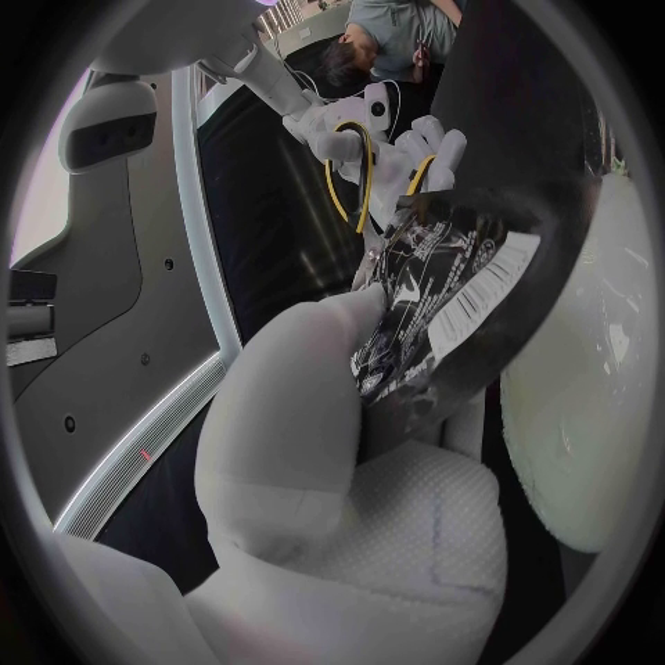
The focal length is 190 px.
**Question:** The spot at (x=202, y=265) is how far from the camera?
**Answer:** 117.9cm.

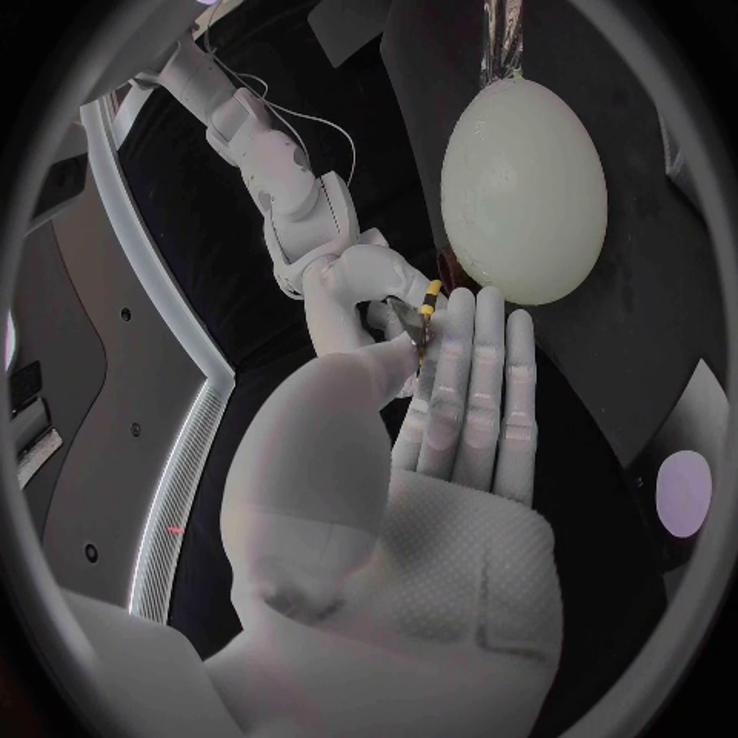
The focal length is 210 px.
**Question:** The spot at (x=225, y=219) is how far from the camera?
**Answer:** 96.1cm.

